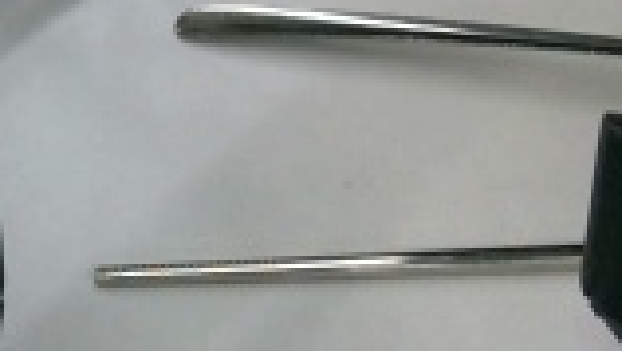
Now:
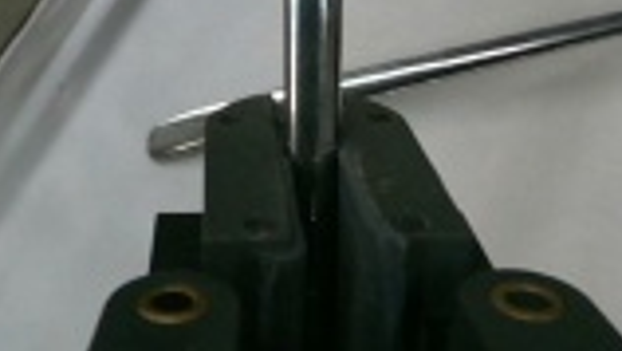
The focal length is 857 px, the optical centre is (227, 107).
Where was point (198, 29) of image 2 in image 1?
out of view
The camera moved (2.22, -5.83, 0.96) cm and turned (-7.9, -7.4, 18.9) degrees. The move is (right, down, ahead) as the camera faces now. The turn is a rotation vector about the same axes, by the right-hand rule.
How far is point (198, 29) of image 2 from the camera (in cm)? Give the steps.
In image 1: out of view, so can't triangulate
Depth ≈ 21.1 cm
